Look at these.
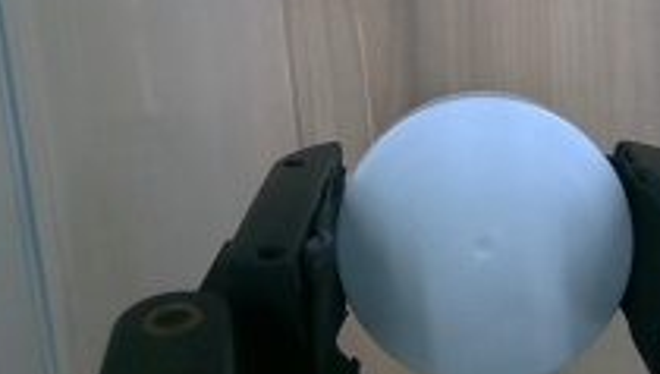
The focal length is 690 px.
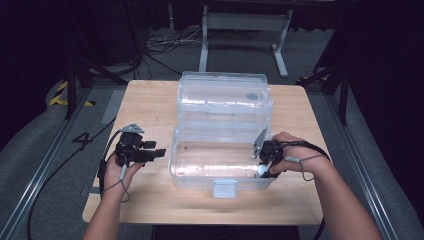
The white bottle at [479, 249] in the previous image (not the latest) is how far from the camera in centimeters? 8.4 centimetres
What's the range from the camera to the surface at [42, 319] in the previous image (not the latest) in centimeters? 17.7 centimetres
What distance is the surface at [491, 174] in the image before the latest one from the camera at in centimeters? 8.4 centimetres
